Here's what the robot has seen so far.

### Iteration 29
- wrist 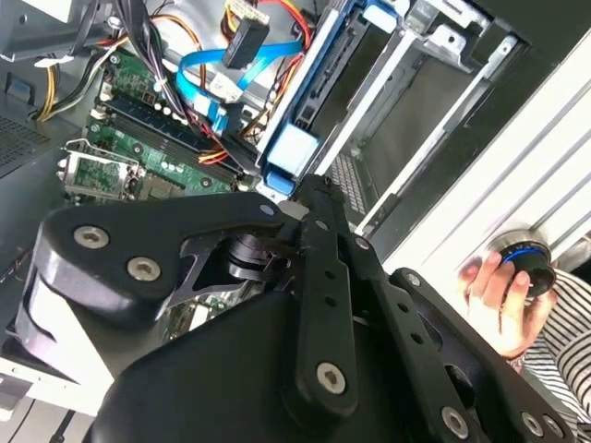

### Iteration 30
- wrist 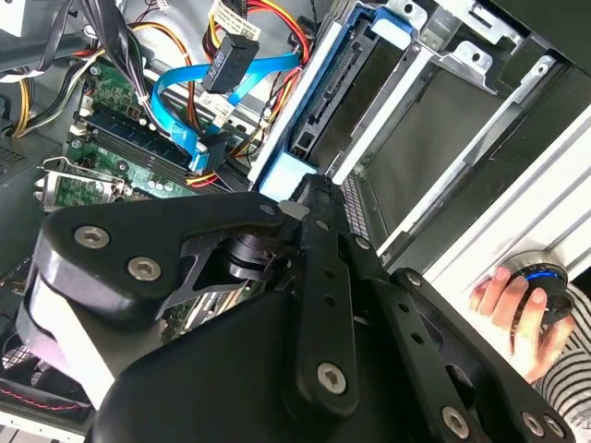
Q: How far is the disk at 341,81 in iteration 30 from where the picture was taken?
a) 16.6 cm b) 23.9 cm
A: a) 16.6 cm
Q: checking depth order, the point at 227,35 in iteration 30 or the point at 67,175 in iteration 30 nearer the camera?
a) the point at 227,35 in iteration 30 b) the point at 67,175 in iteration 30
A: a) the point at 227,35 in iteration 30
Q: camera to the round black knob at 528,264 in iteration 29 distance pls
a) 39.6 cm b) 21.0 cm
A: a) 39.6 cm
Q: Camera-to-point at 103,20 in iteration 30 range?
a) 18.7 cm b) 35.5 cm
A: a) 18.7 cm
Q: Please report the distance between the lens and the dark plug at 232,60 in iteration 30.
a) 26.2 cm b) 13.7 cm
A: b) 13.7 cm
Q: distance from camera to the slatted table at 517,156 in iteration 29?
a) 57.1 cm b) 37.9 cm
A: b) 37.9 cm
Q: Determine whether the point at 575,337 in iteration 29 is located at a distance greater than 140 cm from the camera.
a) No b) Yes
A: a) No
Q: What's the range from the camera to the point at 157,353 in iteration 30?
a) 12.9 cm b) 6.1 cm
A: b) 6.1 cm
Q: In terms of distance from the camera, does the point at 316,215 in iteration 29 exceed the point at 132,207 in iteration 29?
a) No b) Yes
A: b) Yes
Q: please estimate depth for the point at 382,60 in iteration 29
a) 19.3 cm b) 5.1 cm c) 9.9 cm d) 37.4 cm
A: a) 19.3 cm
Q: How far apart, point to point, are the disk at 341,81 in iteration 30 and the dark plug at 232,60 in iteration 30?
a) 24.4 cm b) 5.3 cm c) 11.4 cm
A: b) 5.3 cm
